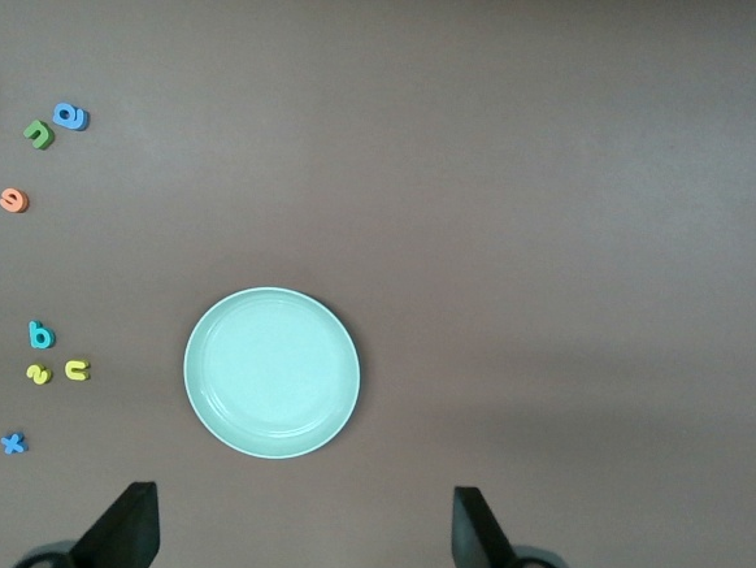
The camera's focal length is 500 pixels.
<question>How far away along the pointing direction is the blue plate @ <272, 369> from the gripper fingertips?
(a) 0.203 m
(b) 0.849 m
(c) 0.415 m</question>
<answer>(c)</answer>
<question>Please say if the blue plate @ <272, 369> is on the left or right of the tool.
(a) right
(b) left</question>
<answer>(b)</answer>
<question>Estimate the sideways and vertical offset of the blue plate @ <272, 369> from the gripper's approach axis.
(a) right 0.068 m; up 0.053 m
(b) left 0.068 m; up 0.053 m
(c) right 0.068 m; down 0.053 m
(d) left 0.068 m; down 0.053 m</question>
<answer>(d)</answer>
